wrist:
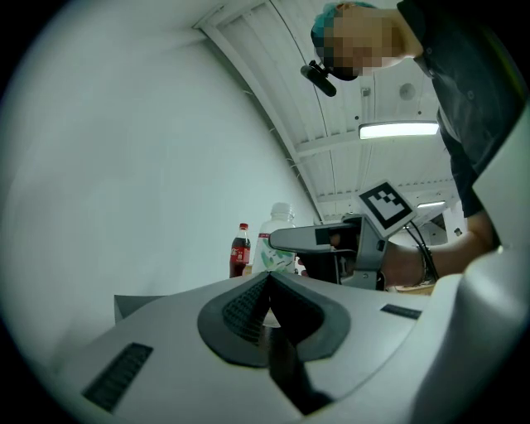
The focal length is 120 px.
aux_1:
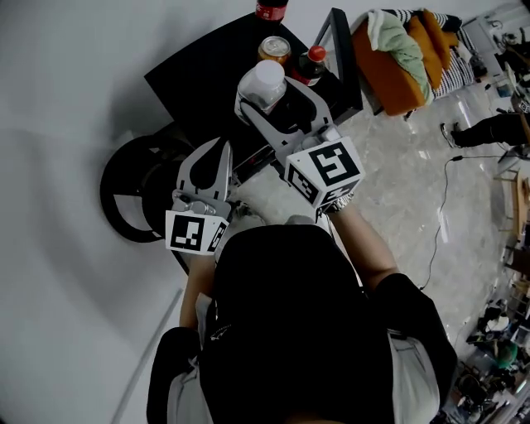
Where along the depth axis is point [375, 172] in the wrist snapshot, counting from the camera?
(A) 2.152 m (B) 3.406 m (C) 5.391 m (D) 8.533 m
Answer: A
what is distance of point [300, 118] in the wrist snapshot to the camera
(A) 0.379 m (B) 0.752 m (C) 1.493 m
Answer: C
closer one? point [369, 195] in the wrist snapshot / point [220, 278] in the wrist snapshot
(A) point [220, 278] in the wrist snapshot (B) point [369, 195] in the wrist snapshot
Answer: B
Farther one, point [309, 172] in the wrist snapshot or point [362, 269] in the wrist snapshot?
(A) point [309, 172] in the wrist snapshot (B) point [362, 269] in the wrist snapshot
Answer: A
